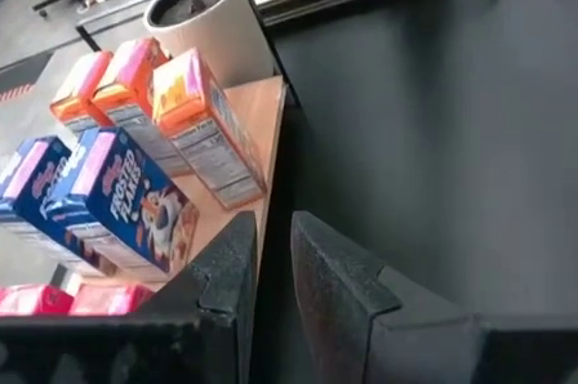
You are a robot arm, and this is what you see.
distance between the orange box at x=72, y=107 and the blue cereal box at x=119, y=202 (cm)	12.7
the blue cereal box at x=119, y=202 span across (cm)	8.0
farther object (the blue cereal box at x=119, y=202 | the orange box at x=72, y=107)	orange box
